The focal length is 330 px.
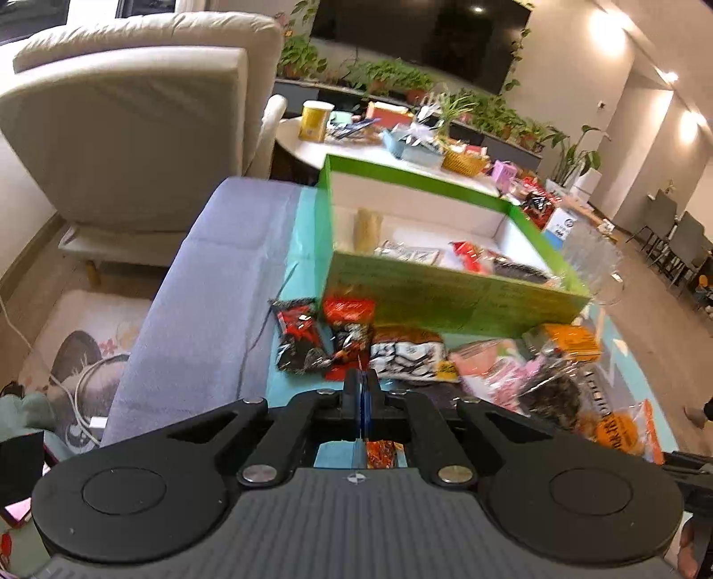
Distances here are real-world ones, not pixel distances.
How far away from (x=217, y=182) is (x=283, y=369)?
519mm

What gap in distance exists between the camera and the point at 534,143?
2.35 m

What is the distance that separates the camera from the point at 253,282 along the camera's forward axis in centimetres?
27.5

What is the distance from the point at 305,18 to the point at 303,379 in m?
2.48

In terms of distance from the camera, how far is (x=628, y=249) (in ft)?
9.27

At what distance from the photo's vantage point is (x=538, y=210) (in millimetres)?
992

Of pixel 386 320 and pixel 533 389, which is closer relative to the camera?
pixel 533 389

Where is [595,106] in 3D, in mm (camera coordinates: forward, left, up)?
(2205, -2329, 1882)

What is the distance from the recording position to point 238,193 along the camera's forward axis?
377mm

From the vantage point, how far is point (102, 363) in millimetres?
645

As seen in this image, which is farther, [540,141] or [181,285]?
[540,141]

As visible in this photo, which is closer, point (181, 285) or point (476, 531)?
point (476, 531)

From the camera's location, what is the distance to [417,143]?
90.6 cm

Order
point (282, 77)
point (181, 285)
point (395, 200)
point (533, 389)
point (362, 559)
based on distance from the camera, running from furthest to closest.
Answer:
point (282, 77)
point (395, 200)
point (181, 285)
point (533, 389)
point (362, 559)

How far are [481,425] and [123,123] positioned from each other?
0.62 m

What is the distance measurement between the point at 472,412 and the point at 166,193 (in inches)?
28.32

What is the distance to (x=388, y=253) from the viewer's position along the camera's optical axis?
1.049 feet

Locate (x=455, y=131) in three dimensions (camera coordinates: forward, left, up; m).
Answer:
(2.244, -0.759, 1.287)

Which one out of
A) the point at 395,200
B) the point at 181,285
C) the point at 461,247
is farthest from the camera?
the point at 395,200

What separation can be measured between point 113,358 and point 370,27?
7.983ft

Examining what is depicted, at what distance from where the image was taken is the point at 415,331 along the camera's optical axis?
24.8 cm

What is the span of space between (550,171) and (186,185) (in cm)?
312.3

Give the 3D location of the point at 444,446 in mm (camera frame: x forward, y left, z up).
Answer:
(69, -20, -33)
